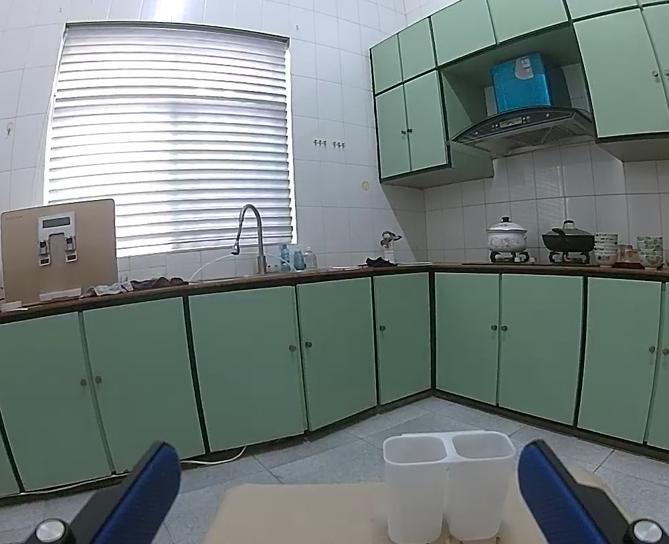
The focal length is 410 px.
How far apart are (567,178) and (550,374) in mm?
1148

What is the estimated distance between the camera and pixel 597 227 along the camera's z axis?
1916 mm

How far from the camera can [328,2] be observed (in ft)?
8.569

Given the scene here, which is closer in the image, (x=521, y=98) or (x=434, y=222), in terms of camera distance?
(x=521, y=98)

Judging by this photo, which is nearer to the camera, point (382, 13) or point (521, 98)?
point (521, 98)

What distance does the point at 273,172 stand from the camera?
7.858 feet

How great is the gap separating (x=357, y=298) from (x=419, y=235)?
119.6 centimetres

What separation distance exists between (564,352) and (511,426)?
47.1cm

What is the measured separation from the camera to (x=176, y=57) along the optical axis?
205.2 centimetres

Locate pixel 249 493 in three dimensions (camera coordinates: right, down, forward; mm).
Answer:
(-131, 327, 544)

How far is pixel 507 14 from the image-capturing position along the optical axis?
1769mm

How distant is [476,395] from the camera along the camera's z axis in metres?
2.059

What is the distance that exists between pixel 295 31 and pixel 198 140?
1.074 meters

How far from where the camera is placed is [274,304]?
1756mm

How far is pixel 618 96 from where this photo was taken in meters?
1.361

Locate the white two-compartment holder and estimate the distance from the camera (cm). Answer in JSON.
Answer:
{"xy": [445, 485], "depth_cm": 39.4}

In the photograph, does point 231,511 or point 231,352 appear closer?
point 231,511

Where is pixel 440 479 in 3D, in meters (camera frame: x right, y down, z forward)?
(0.114, 0.220, 0.392)
